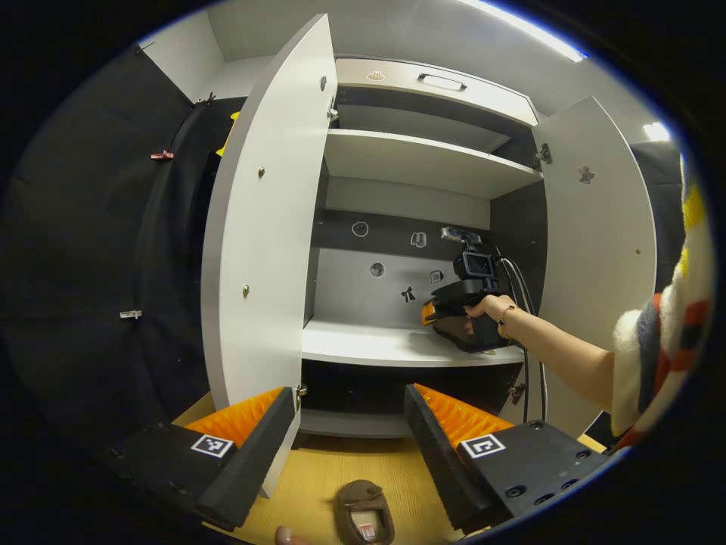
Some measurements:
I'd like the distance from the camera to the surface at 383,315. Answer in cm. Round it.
Approximately 70 cm.
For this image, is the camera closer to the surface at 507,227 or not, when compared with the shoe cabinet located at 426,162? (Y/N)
N
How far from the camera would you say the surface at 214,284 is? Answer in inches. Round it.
I'd estimate 5 in.
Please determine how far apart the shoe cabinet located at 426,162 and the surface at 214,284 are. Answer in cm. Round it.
That's roughly 55 cm.
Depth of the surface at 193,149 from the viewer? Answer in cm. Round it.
The depth is 76 cm.
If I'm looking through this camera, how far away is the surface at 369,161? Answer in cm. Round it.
About 55 cm.
